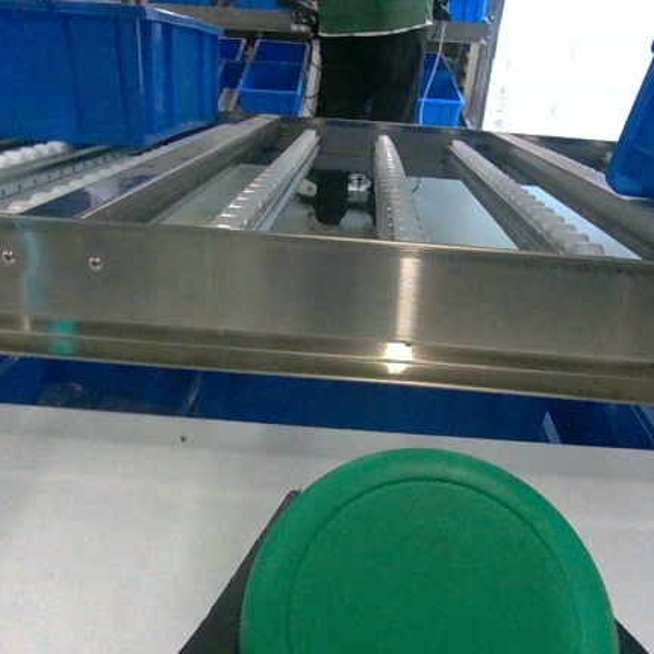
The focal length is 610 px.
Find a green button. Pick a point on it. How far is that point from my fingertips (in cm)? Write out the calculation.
Where the fingertips would meet: at (392, 512), depth ≈ 10.1 cm
Green button: at (423, 591), depth ≈ 6.5 cm
Forward = object depth − fingertip depth = 6.5 − 10.1 = -3.6 cm
Right of the fingertips ≈ 0.0 cm
Down from the fingertips ≈ 0.0 cm
Total distance = √(forward² + right² + down²) = √((-3.6)² + 0.0² + 0.0²) = 3.6 cm
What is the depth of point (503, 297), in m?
0.375
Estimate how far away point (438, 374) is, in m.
0.409
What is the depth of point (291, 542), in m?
0.067
